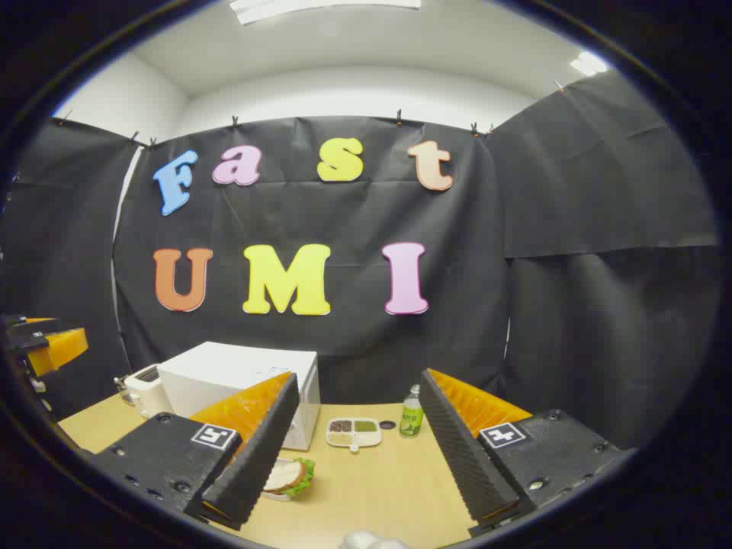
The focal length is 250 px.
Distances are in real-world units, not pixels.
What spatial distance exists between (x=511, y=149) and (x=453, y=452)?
1.186 meters

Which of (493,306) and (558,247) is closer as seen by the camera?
(558,247)

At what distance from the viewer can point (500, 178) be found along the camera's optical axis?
0.913 meters

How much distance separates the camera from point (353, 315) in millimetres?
927

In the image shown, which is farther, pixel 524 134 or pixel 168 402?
pixel 524 134

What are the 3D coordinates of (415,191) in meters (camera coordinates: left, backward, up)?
(-0.211, -0.957, 0.394)

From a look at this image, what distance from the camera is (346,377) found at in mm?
910

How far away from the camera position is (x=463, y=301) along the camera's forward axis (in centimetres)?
93.2

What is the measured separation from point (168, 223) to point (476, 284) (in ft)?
4.672

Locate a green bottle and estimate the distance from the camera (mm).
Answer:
(411,412), 556 mm

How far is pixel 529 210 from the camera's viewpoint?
75.9cm

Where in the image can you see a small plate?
(279, 496)

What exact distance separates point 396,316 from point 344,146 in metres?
0.855

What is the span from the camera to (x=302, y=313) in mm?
923

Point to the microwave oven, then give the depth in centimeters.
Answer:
(233, 381), 47.2 centimeters

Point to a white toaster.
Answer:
(143,390)

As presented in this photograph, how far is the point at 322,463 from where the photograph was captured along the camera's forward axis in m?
0.434

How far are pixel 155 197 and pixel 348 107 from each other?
1.139 metres

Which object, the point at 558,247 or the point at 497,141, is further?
the point at 497,141

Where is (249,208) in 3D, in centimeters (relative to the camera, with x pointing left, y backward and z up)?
(47.7, -90.5, 31.5)

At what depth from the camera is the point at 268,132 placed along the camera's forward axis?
0.899 metres
